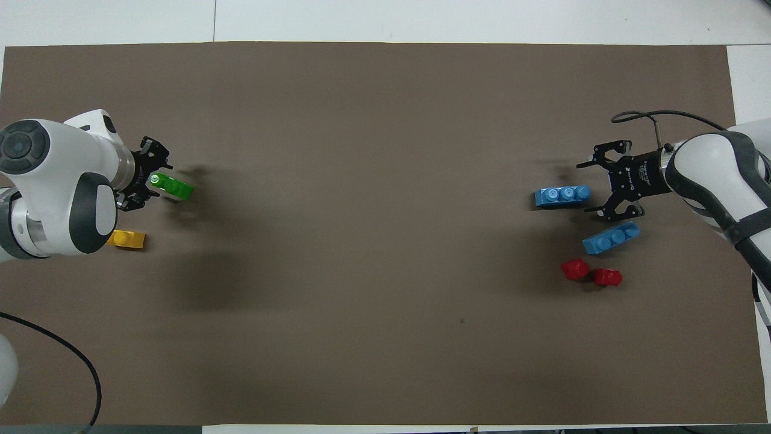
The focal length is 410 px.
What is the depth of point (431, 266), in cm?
84.4
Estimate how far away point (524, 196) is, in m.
0.860
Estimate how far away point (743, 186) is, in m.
0.471
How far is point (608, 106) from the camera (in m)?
0.883
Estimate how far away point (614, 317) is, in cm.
83.8
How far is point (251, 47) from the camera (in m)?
0.897
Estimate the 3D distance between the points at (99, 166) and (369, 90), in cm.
52.2
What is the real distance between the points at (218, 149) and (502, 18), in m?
0.678
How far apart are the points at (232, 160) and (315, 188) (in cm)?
18.6
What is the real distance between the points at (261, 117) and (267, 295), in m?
0.375
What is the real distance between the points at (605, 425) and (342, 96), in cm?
85.5
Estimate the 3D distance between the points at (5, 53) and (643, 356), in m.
1.504
